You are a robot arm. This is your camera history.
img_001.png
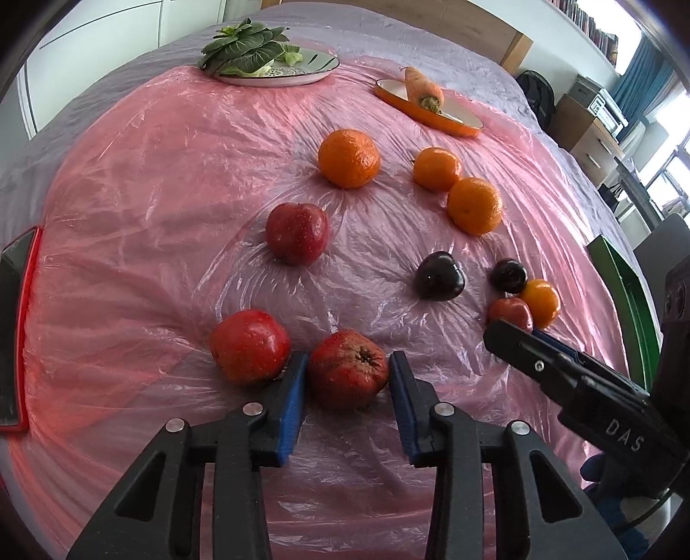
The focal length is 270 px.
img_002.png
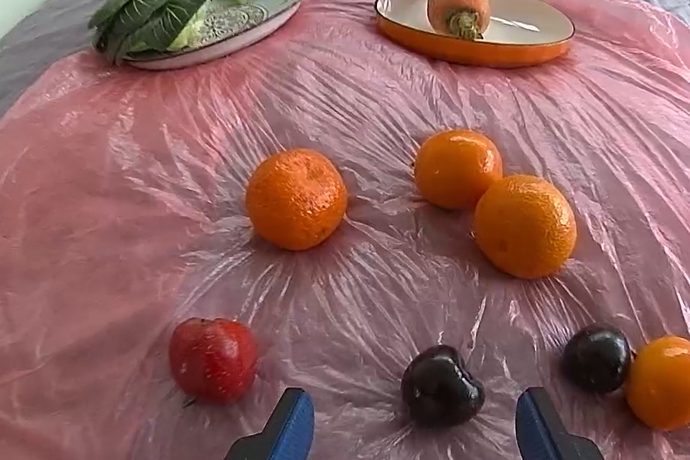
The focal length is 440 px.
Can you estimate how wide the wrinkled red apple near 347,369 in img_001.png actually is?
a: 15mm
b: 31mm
b: 31mm

